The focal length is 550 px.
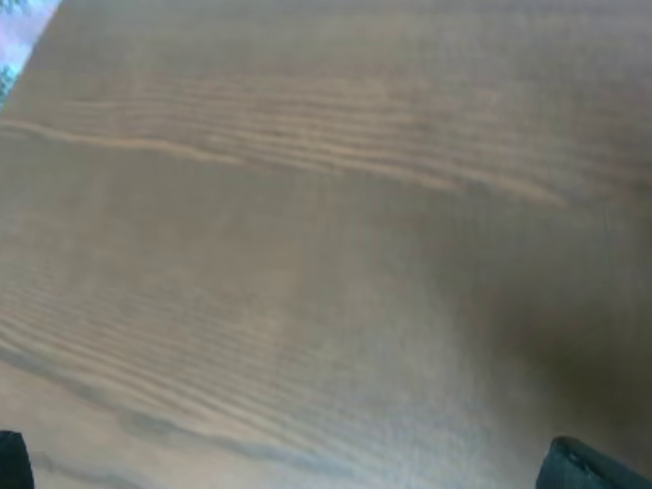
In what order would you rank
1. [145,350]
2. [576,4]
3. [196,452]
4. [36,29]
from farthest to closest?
[36,29], [576,4], [145,350], [196,452]

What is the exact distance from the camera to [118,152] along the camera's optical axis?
453mm

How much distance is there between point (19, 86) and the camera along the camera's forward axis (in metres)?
0.532

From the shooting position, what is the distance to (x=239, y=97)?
441 millimetres

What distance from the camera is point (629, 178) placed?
13.00 inches

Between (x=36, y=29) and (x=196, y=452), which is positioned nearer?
(x=196, y=452)

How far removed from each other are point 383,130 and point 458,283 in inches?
4.86

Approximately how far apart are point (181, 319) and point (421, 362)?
162 millimetres

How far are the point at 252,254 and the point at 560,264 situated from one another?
0.189m

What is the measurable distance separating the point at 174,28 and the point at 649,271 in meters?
0.422

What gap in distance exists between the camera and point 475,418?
0.296 meters

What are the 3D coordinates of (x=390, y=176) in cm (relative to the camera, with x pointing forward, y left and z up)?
(37.3, -4.2, 4.5)

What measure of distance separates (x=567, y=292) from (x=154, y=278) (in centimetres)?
26.7

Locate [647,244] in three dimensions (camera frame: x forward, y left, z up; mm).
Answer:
(312, -173, 0)

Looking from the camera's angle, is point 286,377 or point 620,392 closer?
point 620,392

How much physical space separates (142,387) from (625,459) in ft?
0.913

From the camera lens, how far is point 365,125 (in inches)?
15.57

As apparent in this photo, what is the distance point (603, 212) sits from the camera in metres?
0.326

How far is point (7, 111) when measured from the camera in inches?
20.48

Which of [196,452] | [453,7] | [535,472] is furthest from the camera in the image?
[453,7]

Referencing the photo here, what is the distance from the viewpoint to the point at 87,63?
514 millimetres

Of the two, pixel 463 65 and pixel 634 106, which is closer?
pixel 634 106

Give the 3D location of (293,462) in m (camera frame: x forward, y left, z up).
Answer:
(0.310, 0.019, -0.124)
